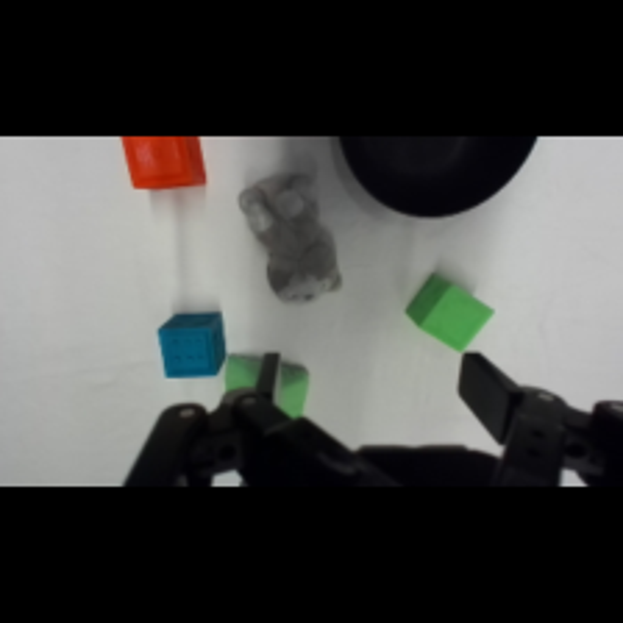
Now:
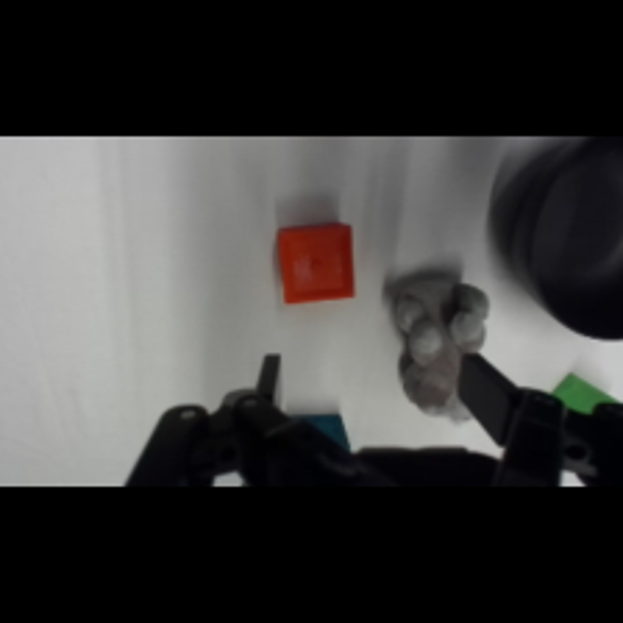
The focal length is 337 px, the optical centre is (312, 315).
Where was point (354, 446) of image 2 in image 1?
[239, 344]
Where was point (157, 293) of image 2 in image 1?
[47, 196]
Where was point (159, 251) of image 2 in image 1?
[45, 157]
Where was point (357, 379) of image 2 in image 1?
[233, 278]
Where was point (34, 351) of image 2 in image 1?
out of view
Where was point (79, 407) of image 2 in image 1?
out of view
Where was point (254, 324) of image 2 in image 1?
[134, 224]
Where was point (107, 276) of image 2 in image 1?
[3, 181]
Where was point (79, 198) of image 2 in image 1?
out of view
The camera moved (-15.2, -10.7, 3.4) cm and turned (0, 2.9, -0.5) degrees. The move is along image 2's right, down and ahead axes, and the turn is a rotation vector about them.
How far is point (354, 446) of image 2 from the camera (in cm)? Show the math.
Match in image 1: (239, 344)
Lens distortion: small
Corrected for the turn = (239, 344) rotated by (0, -2.9, 0.5) degrees = (221, 344)
Disparity in x = 221 − 354 = -133 px
Pixels from centre = 221 − 312 = -91 px
Depth = (focal length × move right − pixels from centre × move ahead) / disparity = (337 × (-15.2) − (-91) × 3.4) / (-133) = (-5122.4 − (-309.4)) / (-133) = -4813 / (-133) = 36.2 cm
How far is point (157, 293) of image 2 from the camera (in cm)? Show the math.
Match in image 1: (47, 196)
Lens distortion: small
Corrected for the turn = (47, 196) rotated by (0, -2.9, 0.5) degrees = (19, 188)
Disparity in x = 19 − 157 = -138 px
Pixels from centre = 19 − 312 = -293 px
Depth = (focal length × move right − pixels from centre × move ahead) / disparity = (337 × (-15.2) − (-293) × 3.4) / (-138) = (-5122.4 − (-996.2)) / (-138) = -4126.2 / (-138) = 29.9 cm
